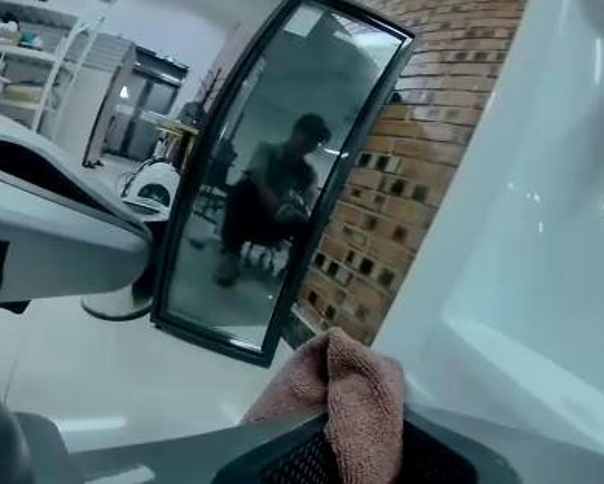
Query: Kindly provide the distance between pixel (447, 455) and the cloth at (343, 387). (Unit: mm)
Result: about 38 mm
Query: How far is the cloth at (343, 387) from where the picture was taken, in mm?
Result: about 65 mm
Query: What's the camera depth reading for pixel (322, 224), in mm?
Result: about 572 mm
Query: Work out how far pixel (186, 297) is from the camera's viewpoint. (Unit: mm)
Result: about 641 mm
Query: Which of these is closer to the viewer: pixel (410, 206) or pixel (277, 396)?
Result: pixel (277, 396)
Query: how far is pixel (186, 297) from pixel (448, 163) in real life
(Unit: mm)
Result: about 777 mm
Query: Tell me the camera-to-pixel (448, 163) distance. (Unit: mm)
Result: about 506 mm
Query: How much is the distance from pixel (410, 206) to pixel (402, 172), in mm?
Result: about 111 mm
